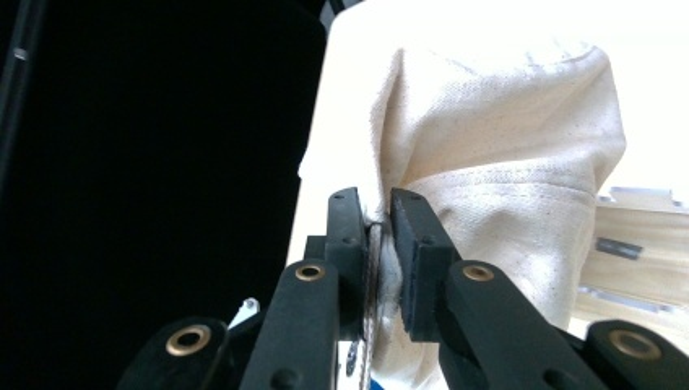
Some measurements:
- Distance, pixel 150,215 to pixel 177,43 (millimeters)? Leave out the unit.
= 539
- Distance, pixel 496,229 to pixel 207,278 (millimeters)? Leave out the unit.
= 1207
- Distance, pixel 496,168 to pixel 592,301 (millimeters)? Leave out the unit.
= 197
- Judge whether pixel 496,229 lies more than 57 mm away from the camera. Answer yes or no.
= yes
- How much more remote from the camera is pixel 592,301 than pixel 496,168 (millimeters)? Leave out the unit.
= 123
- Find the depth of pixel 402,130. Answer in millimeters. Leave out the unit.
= 118
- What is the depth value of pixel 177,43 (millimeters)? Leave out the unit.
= 1088
